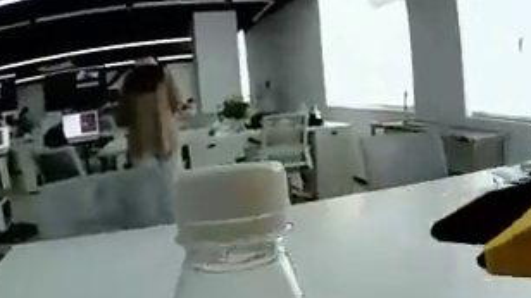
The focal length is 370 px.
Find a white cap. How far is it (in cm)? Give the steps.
Position in the image: (226, 204)
Edges: (227, 165), (235, 240)
Size in the image = √((235 - 227)² + (240 - 165)²) = 75 px
Actual size ≈ 1.8 cm
Distance = focal length · actual size / size in the image = 370 · 1.8 / 75 = 8.9 cm
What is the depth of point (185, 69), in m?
5.89
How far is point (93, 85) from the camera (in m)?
3.09
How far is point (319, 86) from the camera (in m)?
4.74
